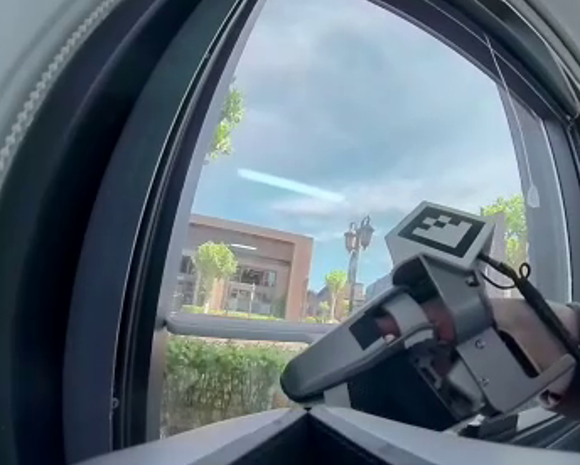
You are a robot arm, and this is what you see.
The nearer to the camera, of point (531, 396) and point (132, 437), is point (531, 396).
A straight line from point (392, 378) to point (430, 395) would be 31mm long.
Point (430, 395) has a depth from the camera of 137mm.
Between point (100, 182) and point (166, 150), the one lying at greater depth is point (166, 150).
